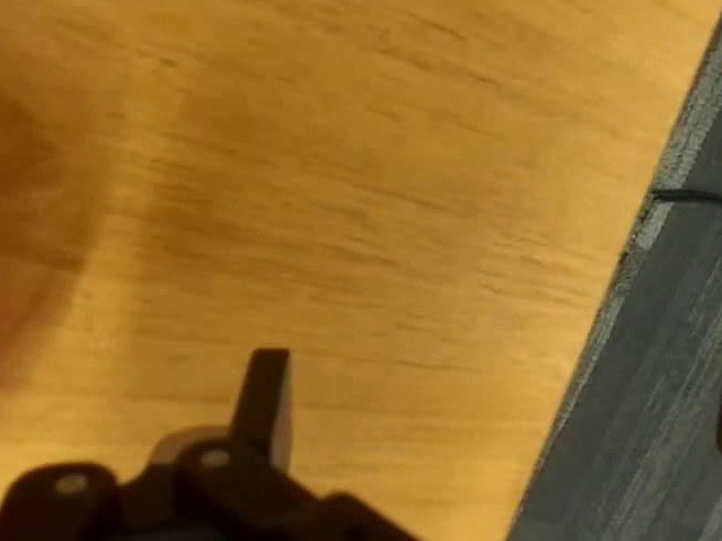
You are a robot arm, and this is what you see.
the surface at (547, 79) ↔ the surface at (571, 537) distance (m): 1.620
the surface at (395, 208) depth estimate (m): 0.209
the surface at (697, 516) depth (m): 1.800
shallower of the surface at (571, 537) and the surface at (417, 11): surface at (417, 11)
the surface at (547, 79) camera range (m): 0.214
distance the surface at (614, 247) to the surface at (697, 516) (m): 1.785
